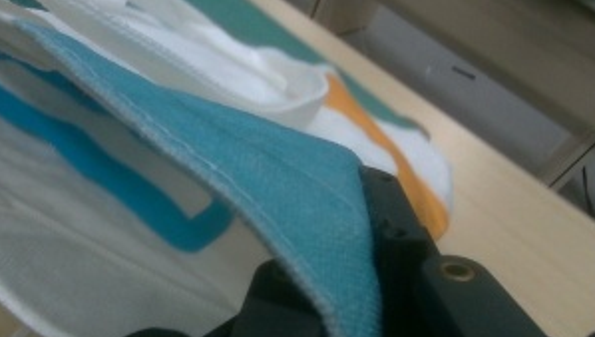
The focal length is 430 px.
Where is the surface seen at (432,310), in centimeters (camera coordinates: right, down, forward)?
(2.0, 2.1, 6.4)

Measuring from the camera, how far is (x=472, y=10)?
156.9 cm

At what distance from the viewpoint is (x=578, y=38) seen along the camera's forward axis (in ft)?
4.585

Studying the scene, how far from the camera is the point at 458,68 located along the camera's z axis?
2484mm

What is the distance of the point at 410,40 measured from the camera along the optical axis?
2.526m

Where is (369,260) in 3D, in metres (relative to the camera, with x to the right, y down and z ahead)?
(0.014, 0.017, 0.082)

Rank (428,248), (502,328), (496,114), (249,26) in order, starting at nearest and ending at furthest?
(502,328) → (428,248) → (249,26) → (496,114)

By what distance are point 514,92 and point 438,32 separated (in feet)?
1.205

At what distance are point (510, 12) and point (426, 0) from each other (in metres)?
0.313

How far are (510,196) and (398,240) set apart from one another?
44.3cm

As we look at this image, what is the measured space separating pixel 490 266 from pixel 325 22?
183.2 cm

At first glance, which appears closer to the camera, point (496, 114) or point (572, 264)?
point (572, 264)

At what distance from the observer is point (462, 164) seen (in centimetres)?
47.5

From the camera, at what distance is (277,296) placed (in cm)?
6.8

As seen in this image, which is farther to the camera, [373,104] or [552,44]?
[552,44]

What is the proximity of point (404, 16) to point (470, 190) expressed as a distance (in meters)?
1.468

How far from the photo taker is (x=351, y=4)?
6.942 feet

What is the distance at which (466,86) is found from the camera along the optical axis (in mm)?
2352

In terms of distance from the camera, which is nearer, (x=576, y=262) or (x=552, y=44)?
(x=576, y=262)

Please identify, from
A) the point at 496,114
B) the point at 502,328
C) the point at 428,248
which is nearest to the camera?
the point at 502,328

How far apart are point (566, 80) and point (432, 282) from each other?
5.594 feet

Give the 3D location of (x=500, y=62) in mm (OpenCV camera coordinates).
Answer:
(753, -391, 1586)

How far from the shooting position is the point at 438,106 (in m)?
2.077
